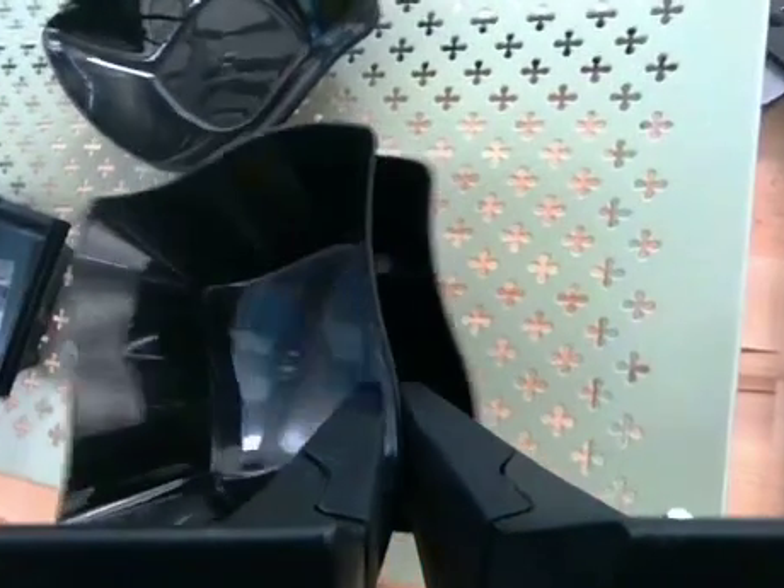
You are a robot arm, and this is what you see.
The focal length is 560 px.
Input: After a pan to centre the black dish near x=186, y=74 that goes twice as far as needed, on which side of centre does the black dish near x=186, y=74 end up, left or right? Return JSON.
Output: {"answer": "right"}
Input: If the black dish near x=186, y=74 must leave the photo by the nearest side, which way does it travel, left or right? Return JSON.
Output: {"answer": "left"}
